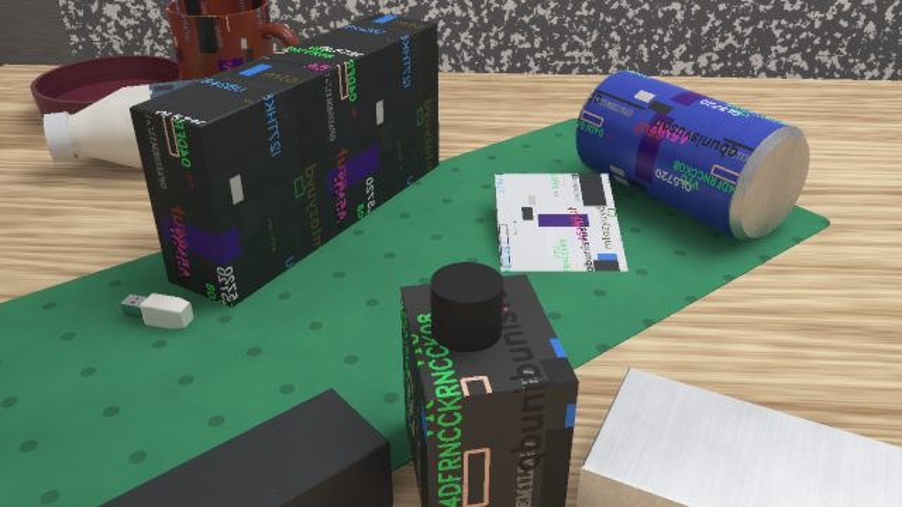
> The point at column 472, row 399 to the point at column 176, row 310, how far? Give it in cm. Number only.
18.5
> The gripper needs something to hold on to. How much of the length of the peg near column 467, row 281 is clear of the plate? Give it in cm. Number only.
1.9
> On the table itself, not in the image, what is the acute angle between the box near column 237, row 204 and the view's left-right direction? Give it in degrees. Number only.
59
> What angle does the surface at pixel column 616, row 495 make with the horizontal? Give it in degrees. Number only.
90
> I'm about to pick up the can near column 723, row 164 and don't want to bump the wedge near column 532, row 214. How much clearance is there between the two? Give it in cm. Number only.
0.9
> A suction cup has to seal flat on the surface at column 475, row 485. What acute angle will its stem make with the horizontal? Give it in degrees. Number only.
0
